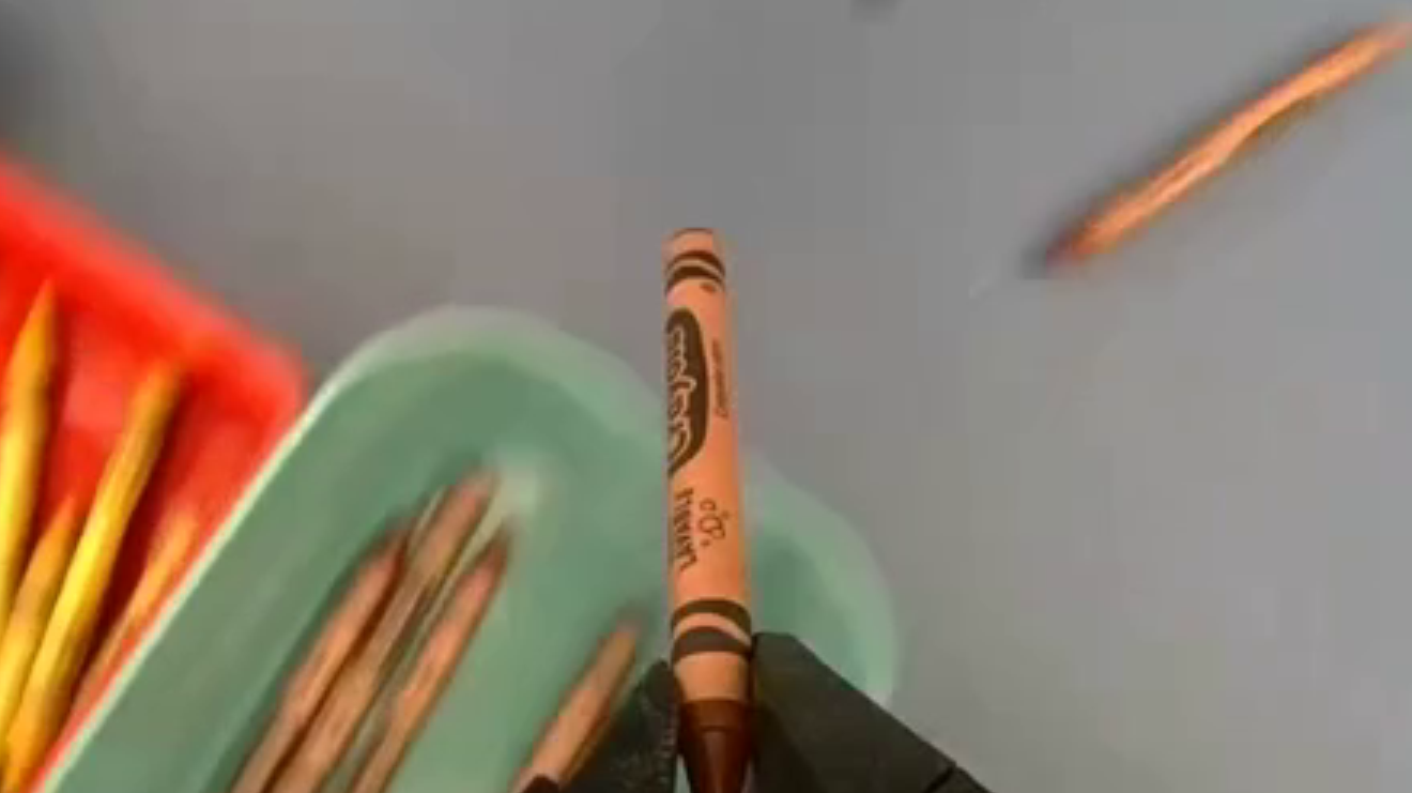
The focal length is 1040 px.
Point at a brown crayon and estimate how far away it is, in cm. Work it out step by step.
Location: (1375, 46)
Endpoints: (1050, 265), (1405, 22)
Size in pixels = sqrt((1405 - 1050)^2 + (265 - 22)^2) = 430 px
Real size: about 9.2 cm
Distance from the camera = focal length * real size / size in pixels = 1040 * 9.2 / 430 = 22.3 cm
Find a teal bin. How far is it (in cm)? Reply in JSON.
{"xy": [470, 386], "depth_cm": 18.6}
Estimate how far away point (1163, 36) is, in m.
0.228
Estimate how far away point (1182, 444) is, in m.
0.226
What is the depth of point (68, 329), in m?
0.222
